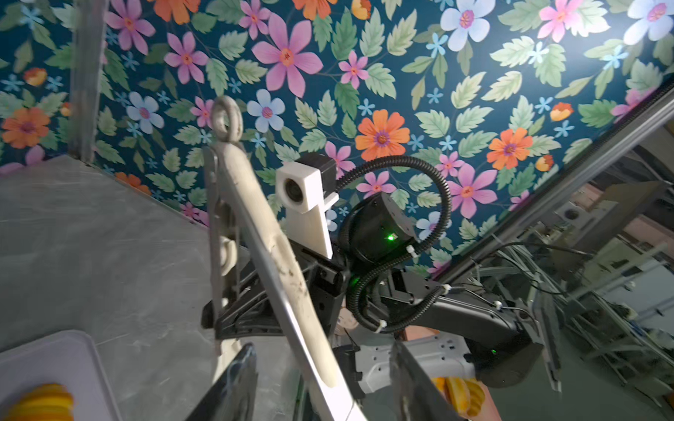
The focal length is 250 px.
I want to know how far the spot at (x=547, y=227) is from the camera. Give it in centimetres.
around 59.7 centimetres
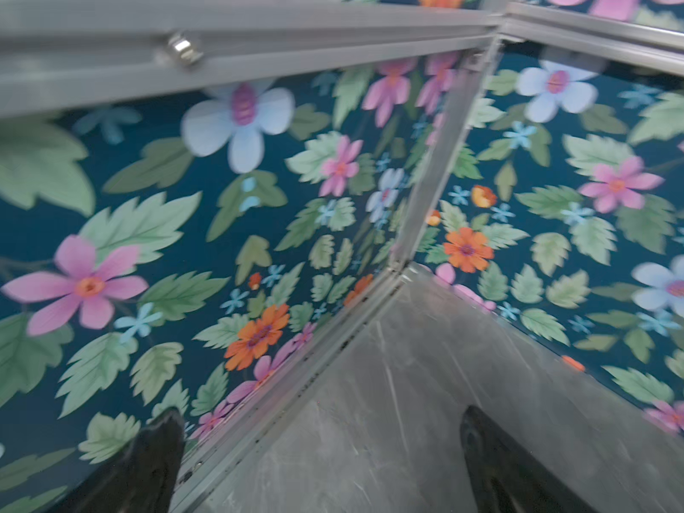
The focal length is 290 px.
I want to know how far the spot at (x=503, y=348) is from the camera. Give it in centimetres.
around 51.0 centimetres
